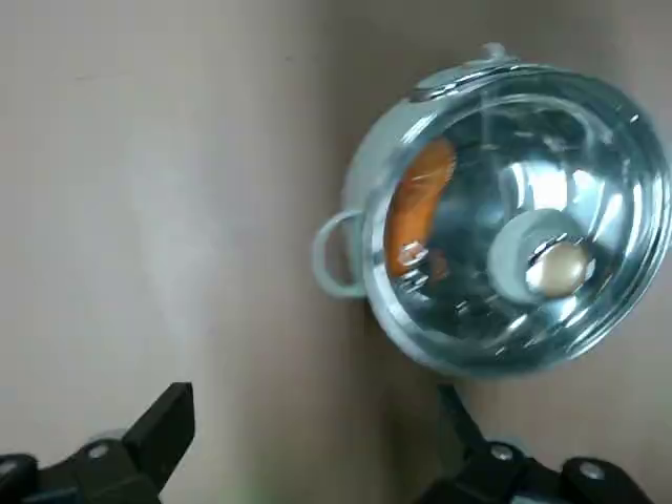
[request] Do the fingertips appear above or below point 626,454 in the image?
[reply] above
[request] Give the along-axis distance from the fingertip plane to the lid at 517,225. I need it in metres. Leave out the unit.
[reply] 0.131
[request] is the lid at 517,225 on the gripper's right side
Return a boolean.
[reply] true
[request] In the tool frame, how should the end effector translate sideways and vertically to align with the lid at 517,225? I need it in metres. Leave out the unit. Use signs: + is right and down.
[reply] [0.128, -0.057]
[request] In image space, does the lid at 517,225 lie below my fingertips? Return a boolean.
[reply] false
